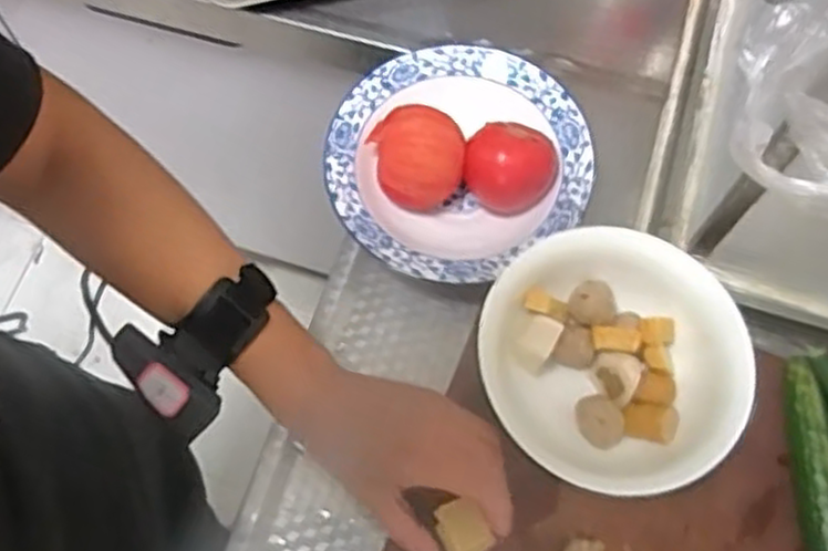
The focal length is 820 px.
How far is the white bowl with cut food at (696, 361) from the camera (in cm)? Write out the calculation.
Endpoints: (477, 361), (754, 361)
Actual size: about 16.2 cm
Size in pixels = 754 - 477 = 277 px
Distance = focal length * actual size / size in pixels = 820 * 16.2 / 277 = 48.0 cm
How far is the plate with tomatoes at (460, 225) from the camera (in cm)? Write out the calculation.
Endpoints: (322, 164), (595, 164)
Actual size: about 18.9 cm
Size in pixels = 595 - 322 = 273 px
Distance = focal length * actual size / size in pixels = 820 * 18.9 / 273 = 56.8 cm
